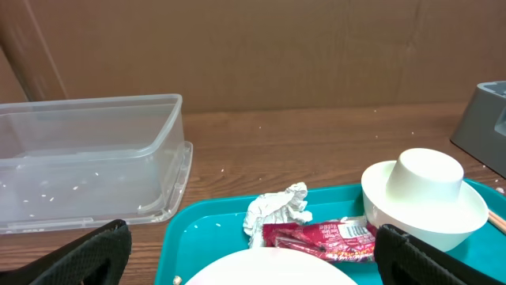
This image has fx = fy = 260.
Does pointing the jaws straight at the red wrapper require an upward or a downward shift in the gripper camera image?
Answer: Down
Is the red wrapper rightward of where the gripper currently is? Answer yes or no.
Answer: Yes
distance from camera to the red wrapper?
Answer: 0.273 m
